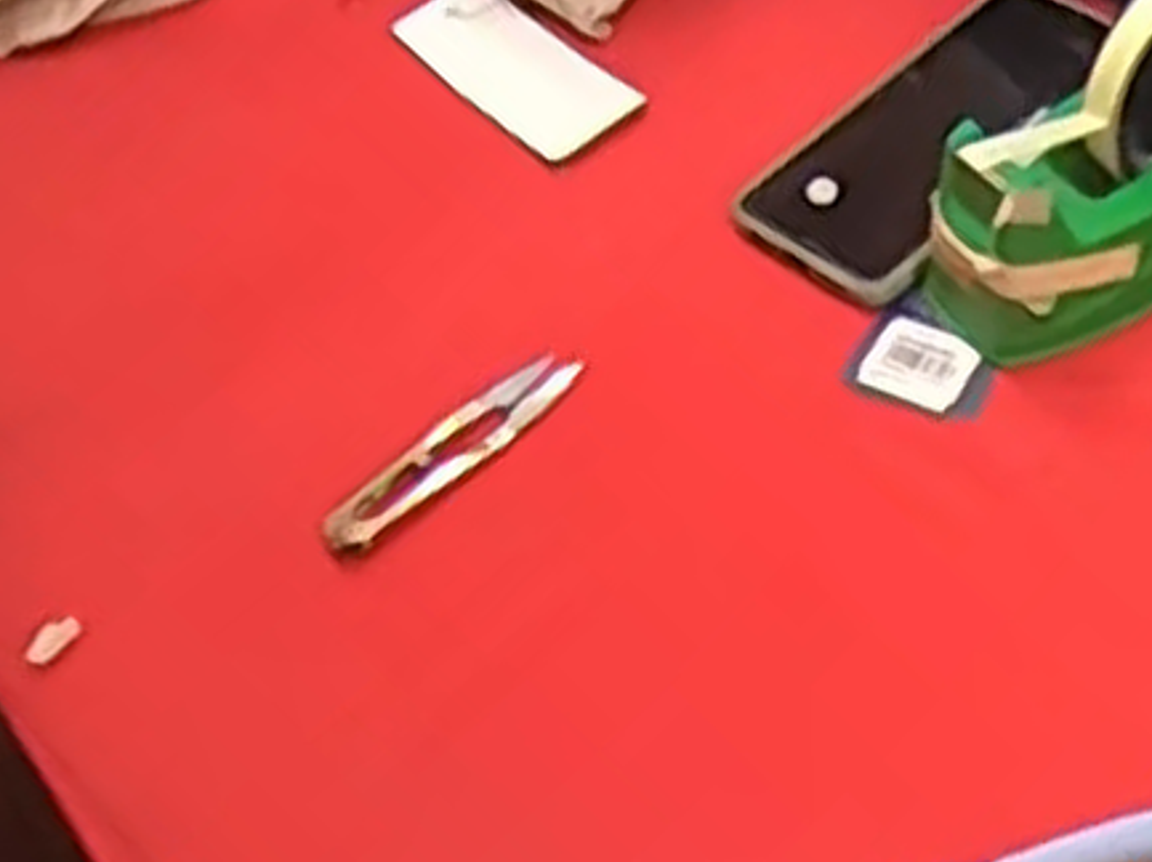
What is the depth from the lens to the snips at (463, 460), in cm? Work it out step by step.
Opposite edges: (325, 547), (579, 360)
Real size across the line of sight ≈ 10.6 cm
Size in the image = √((579 - 325)² + (547 - 360)²) = 315 px
Focal length ≈ 1880 px
Depth = focal length · real size / size in the image = 1880 · 10.6 / 315 = 63.3 cm
